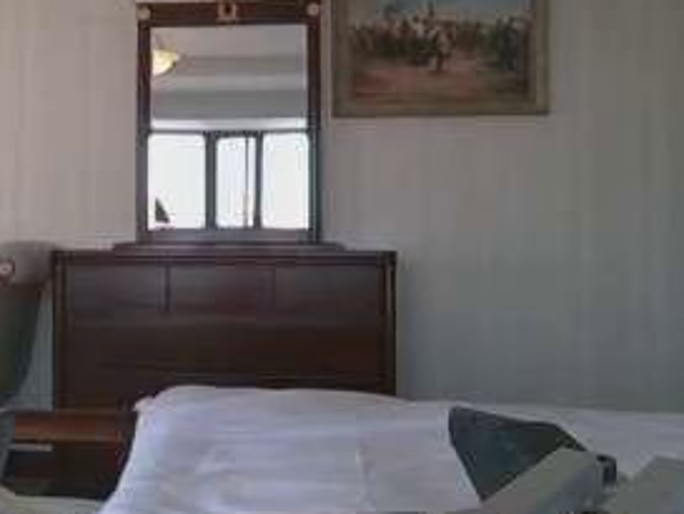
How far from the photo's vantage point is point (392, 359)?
10.813ft

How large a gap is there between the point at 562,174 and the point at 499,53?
1.641 ft

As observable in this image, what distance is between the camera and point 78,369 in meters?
3.223

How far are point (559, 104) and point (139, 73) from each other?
5.143 ft

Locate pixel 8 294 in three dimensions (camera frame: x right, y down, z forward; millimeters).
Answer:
(-1084, 125, 3106)

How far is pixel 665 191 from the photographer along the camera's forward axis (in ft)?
12.533

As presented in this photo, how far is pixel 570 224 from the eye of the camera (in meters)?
3.803

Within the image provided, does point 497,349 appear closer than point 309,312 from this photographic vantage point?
No

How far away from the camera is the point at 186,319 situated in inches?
127.76

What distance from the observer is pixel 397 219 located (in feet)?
12.353

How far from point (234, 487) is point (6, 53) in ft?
9.688

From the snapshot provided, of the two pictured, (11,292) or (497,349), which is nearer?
(11,292)

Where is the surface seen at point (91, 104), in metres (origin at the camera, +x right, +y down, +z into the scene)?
(-0.963, -0.588, 3.684)

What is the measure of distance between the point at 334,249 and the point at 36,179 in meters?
1.219

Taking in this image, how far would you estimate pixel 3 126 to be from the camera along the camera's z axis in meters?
3.663

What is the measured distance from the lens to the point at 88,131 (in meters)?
3.685

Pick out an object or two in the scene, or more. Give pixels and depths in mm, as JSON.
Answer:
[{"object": "bed", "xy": [324, 470], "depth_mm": 1222}]
